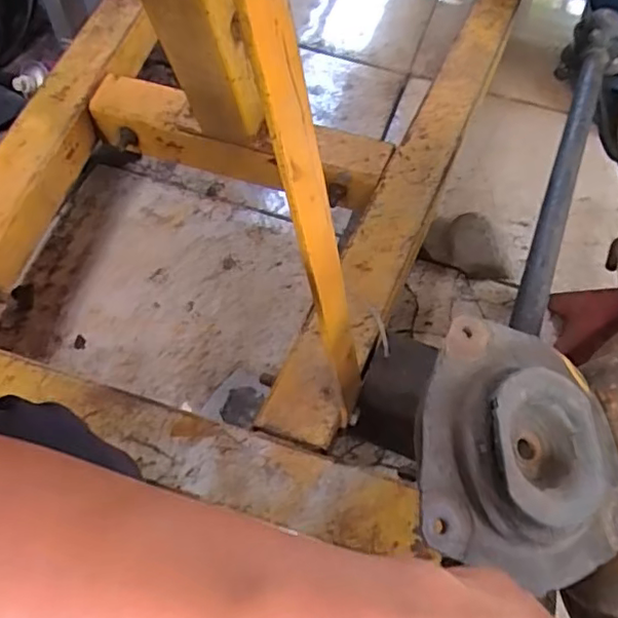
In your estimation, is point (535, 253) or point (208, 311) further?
point (208, 311)

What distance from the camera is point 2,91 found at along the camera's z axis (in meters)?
0.91

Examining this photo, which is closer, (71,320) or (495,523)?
(495,523)

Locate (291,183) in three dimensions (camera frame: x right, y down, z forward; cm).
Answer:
(-1.0, -6.8, 31.7)

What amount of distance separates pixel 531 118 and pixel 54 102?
0.74 metres

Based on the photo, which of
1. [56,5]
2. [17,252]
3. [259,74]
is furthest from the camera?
[56,5]

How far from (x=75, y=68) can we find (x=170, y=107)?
0.14 meters

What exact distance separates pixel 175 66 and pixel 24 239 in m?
0.26

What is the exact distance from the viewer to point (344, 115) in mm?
993

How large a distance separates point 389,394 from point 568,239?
1.486 ft

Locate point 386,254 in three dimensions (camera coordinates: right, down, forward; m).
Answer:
(0.087, -0.062, 0.665)

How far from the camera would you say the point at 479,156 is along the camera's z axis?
0.94m

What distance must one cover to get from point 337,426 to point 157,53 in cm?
74.6

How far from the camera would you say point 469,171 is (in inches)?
36.27

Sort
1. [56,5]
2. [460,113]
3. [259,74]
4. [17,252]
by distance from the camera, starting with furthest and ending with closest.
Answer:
[56,5], [460,113], [17,252], [259,74]

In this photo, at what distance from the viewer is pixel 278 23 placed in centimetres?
25.6

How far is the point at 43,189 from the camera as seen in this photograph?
0.71 m

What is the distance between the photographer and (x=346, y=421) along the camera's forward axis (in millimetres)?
595

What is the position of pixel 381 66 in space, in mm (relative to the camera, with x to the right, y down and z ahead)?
(133, -447, 1060)

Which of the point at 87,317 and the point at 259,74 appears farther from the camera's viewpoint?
the point at 87,317

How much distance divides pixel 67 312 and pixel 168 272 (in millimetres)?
135

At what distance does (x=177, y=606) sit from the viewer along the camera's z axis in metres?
0.19

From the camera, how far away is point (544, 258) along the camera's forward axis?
0.44 metres
